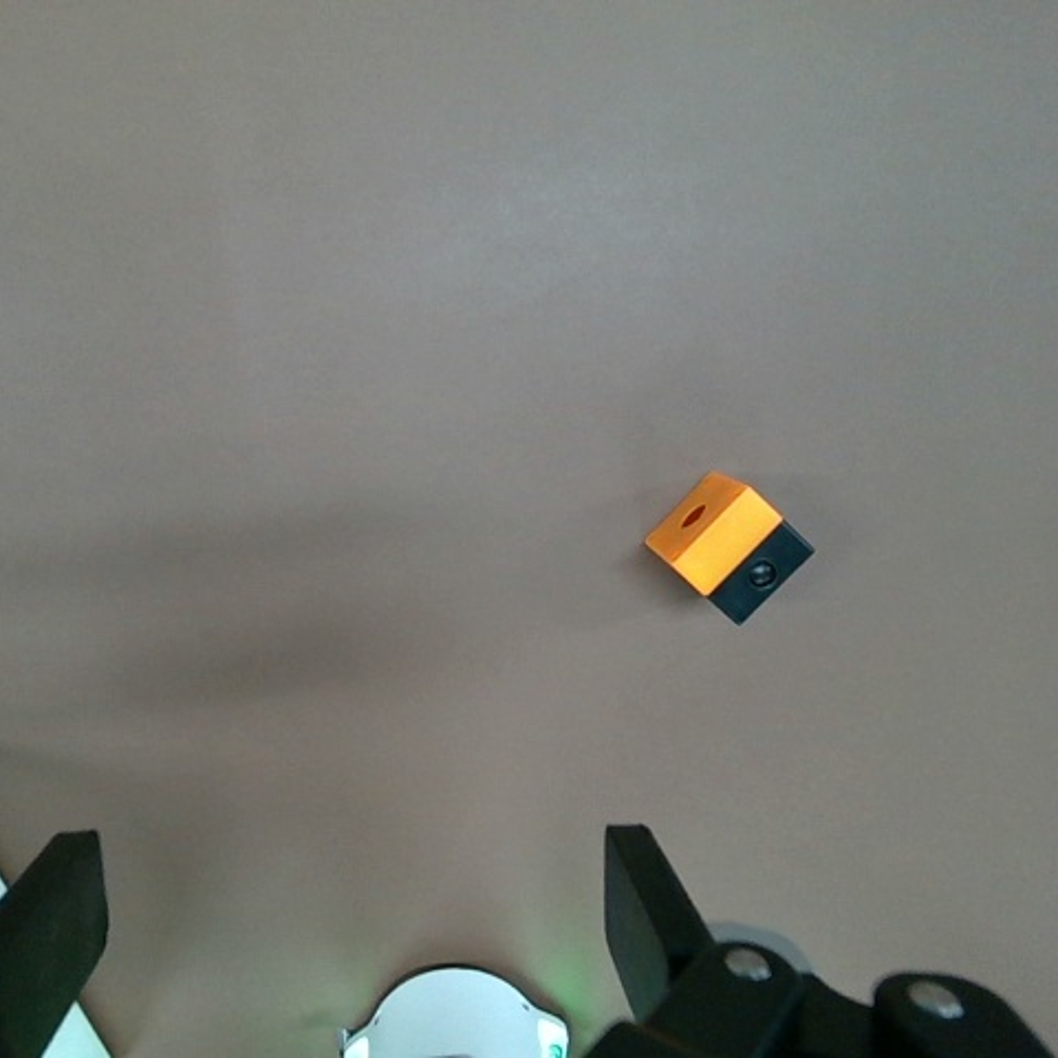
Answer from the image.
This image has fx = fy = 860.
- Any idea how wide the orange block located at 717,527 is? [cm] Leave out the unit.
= 6.9
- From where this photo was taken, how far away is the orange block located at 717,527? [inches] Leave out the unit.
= 21.7
